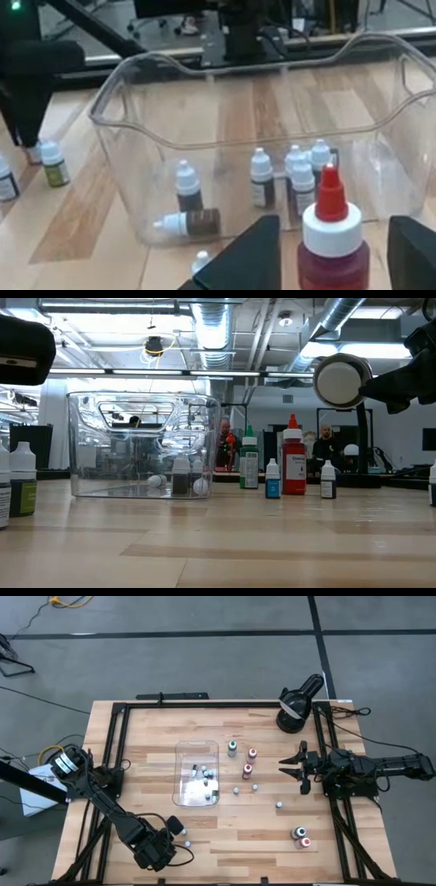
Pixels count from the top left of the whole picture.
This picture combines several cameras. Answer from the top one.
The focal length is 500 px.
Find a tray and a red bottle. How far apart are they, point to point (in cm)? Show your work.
Tray: at (115, 100), depth: about 35.2 cm
Red bottle: at (331, 284), depth: about 22.6 cm
Gap in the image plane: about 17.0 cm
Depth gap = 35.2 - 22.6 = 12.6 cm
Distance = sqrt(gap in the image plane^2 + depth gap^2) = sqrt(17.0^2 + 12.6^2) = 21.2 cm
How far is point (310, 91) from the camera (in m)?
0.430
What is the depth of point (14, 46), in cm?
42.2
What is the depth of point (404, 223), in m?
0.100
